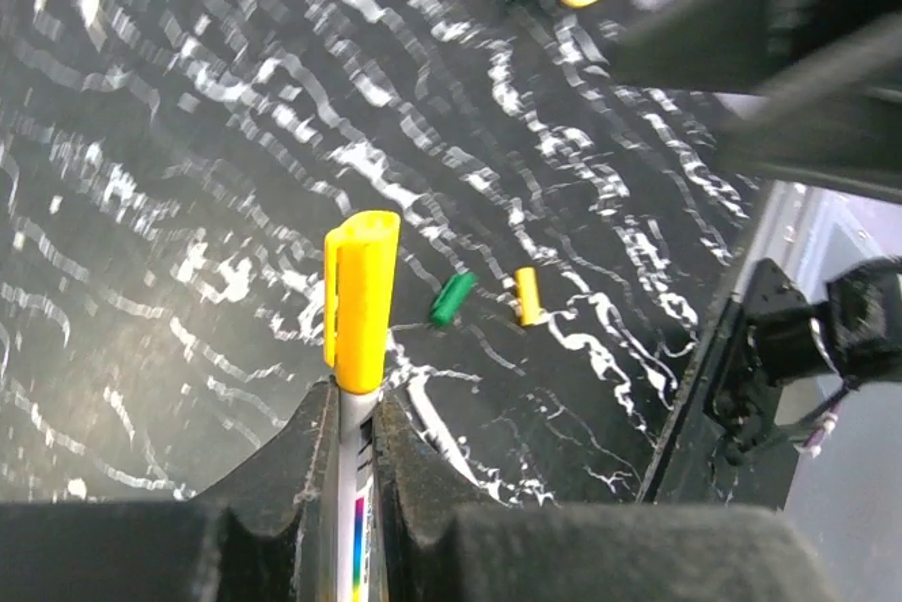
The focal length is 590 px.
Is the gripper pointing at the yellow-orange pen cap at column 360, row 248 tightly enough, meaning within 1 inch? No
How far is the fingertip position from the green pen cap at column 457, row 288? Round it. 10 inches
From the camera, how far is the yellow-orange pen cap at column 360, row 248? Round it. 4 inches
